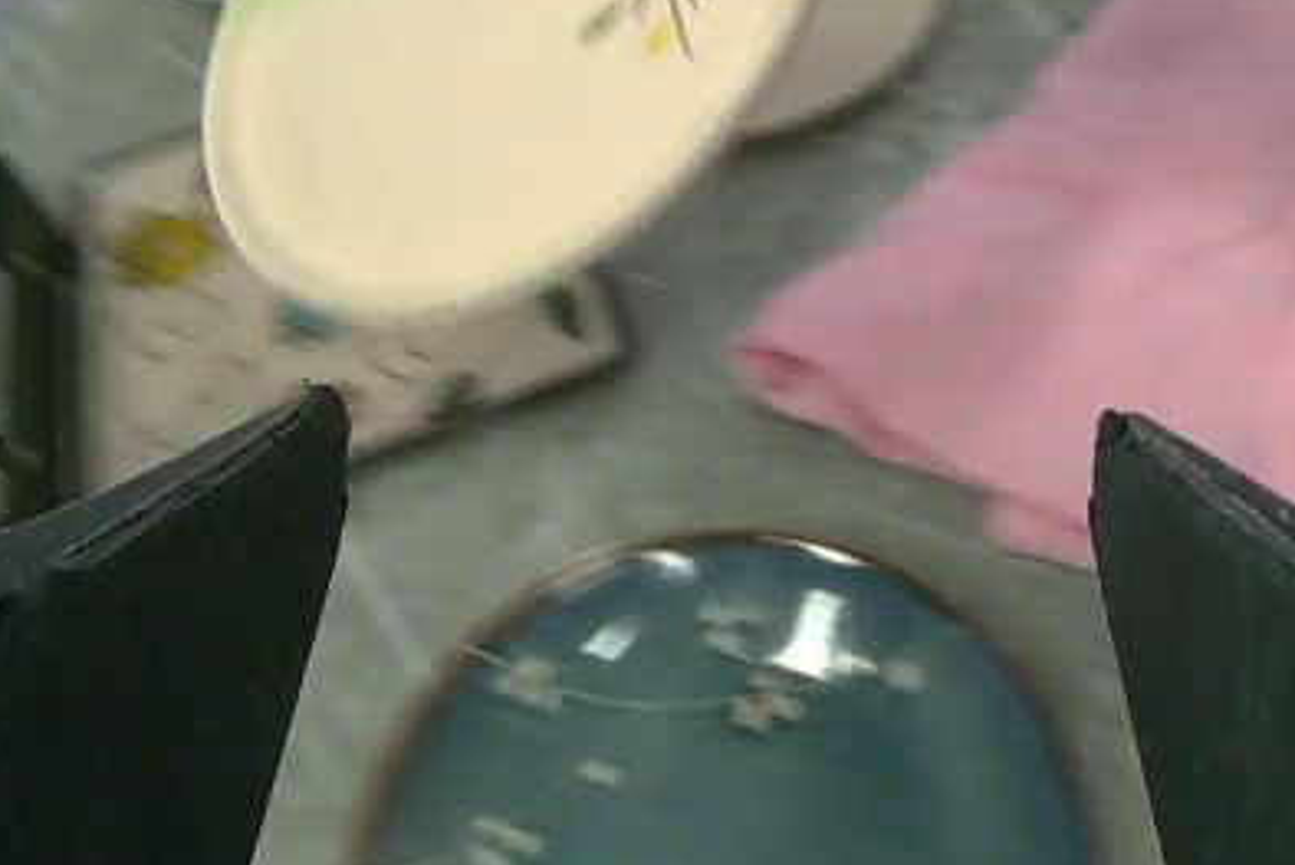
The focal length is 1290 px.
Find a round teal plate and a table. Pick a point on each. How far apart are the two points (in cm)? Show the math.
Round teal plate: pixel (741, 833), depth ≈ 38.0 cm
Table: pixel (675, 373), depth ≈ 50.5 cm
Gap in the image plane ≈ 13.1 cm
Depth gap = 50.5 − 38.0 = 12.5 cm
Straight-line distance = √(gap in the image plane² + depth gap²) = √(13.1² + 12.5²) = 18.1 cm
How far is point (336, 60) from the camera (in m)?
0.372
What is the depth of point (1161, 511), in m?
0.123
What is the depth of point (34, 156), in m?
0.629
